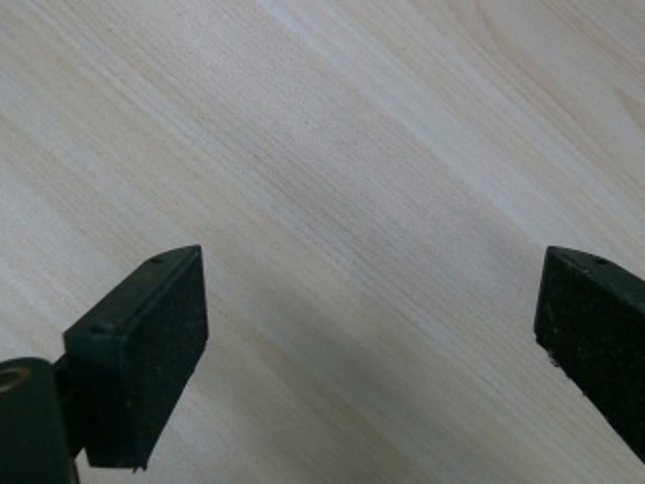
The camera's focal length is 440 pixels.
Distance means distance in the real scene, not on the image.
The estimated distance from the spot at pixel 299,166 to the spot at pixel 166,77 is 5 centimeters.
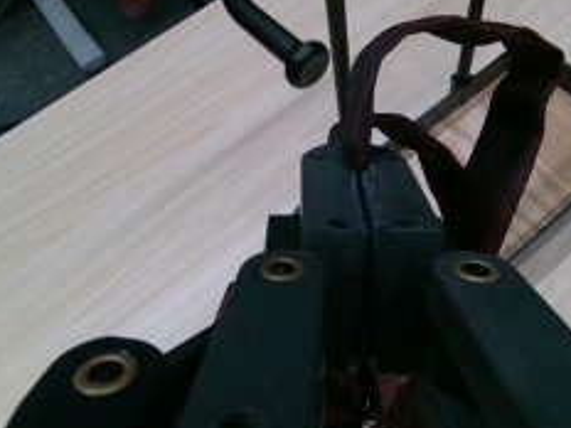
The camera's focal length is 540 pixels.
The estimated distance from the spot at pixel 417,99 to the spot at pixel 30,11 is 154 centimeters.
